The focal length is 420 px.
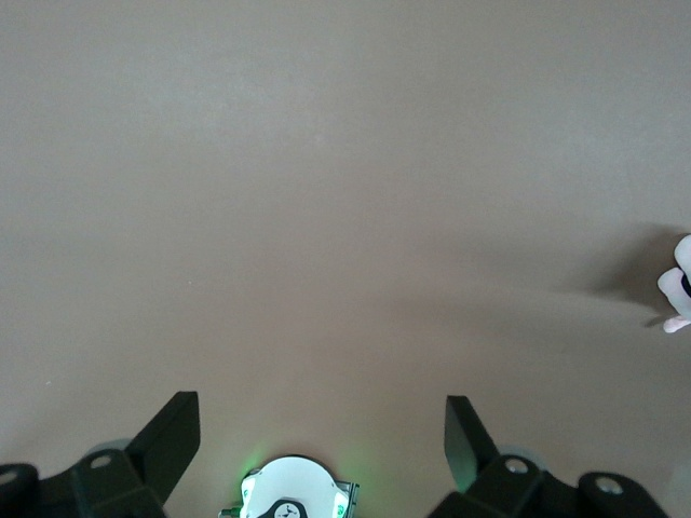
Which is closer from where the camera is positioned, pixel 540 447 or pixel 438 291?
pixel 438 291

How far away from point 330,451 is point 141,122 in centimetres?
58.7

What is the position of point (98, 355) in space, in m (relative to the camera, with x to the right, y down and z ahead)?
(-0.408, 0.151, 0.678)

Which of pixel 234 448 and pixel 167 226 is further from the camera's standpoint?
pixel 234 448

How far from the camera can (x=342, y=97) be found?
56.7 cm

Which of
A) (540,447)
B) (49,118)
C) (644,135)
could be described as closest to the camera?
(644,135)

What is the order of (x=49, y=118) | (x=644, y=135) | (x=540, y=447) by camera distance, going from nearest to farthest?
1. (x=644, y=135)
2. (x=49, y=118)
3. (x=540, y=447)

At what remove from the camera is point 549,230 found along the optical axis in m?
0.595

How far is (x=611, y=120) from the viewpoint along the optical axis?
1.829 ft

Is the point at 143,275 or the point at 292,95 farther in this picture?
the point at 143,275

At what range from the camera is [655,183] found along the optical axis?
573mm

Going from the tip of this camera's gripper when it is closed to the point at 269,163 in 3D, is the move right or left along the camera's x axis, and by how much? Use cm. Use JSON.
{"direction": "left", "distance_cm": 10.2}

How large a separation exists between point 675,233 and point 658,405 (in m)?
0.270

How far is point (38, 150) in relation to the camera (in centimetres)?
60.8

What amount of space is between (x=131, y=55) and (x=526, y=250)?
2.025 feet

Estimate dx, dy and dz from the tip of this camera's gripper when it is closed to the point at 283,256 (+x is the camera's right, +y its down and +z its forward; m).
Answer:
(-0.086, -0.073, 0.458)

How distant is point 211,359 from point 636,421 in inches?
26.78

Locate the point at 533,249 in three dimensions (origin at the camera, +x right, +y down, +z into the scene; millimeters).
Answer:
(267, -20, 602)

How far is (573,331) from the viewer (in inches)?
24.65

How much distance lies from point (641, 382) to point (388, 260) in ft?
1.433

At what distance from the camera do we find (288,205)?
604mm

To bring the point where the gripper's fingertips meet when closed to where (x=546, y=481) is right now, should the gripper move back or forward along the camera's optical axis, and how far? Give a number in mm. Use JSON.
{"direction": "back", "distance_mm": 59}

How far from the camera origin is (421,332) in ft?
2.093

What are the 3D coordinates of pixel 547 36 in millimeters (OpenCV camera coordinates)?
(259, -295, 538)

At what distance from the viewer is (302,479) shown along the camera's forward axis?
0.685 meters

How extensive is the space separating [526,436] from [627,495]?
657 mm

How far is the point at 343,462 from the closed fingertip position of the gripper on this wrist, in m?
0.599
